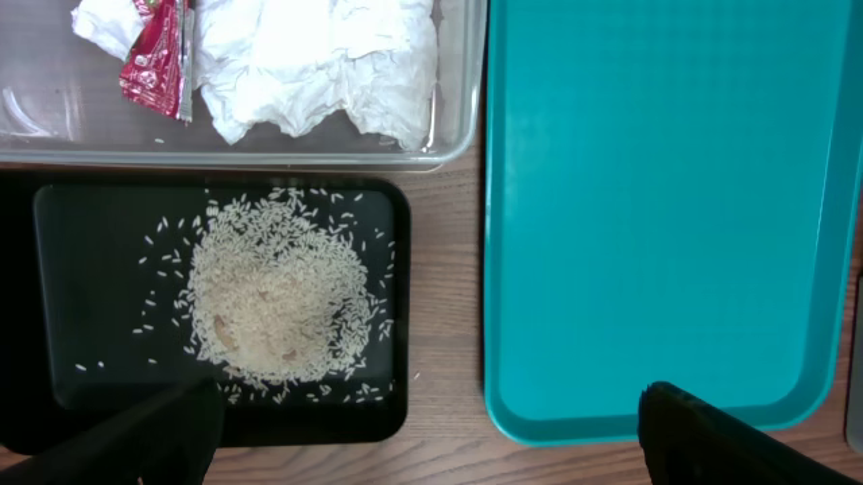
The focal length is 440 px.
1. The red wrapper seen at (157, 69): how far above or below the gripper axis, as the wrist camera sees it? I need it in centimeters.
5.3 centimeters up
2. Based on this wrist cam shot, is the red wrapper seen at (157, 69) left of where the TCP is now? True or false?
True
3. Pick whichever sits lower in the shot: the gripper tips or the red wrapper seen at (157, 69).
The gripper tips
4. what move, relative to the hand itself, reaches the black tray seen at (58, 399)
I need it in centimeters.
27.6 centimeters left; 17.2 centimeters down; 16.6 centimeters forward
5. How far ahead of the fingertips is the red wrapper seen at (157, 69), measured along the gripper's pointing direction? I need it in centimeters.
19.8 centimeters
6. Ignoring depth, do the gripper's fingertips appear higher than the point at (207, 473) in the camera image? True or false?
True
